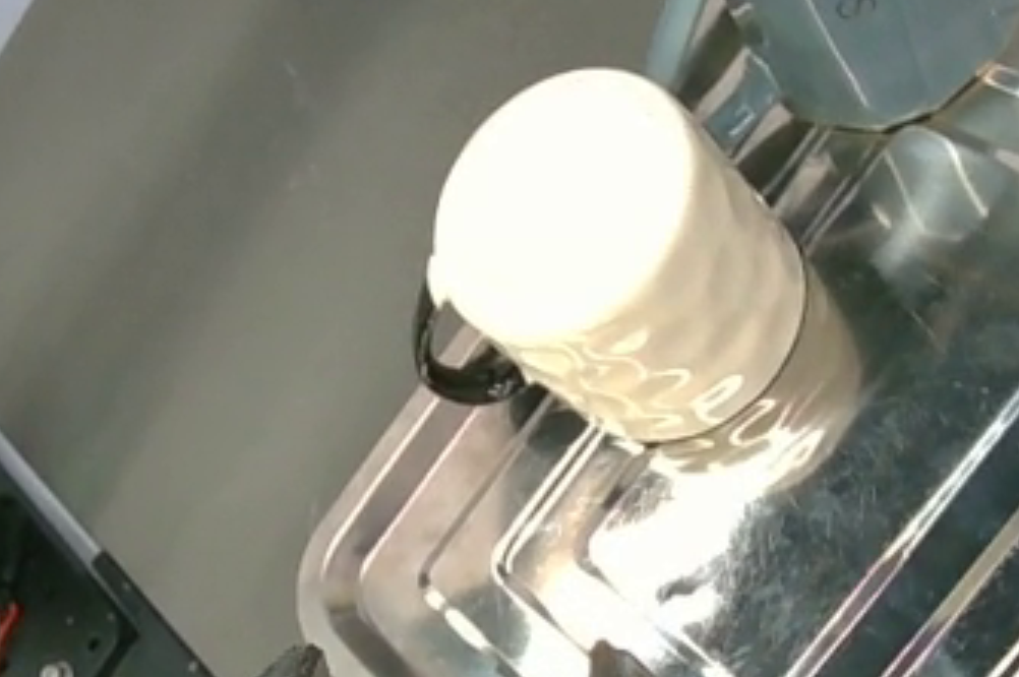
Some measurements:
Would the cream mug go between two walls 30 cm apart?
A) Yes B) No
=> A
